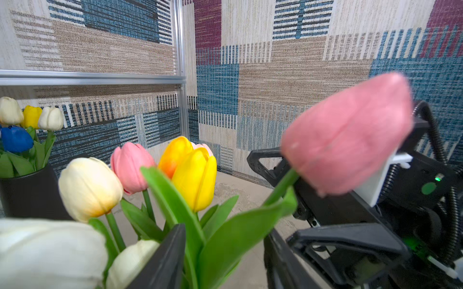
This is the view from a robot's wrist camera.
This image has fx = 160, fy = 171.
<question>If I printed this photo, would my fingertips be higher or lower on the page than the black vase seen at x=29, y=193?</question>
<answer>Lower</answer>
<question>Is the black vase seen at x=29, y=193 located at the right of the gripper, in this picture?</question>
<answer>No</answer>
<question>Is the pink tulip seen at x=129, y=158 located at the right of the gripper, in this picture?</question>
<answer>No</answer>
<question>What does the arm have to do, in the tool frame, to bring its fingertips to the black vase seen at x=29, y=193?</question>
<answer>0.366 metres to the left / 0.138 metres down / 0.177 metres forward</answer>
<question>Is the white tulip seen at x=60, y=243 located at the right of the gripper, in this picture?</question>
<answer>No</answer>
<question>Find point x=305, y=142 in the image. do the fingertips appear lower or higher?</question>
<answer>Lower</answer>
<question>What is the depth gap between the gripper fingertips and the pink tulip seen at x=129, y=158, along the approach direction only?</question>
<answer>0.048 metres</answer>
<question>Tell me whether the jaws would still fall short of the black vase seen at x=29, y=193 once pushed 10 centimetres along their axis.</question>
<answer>Yes</answer>
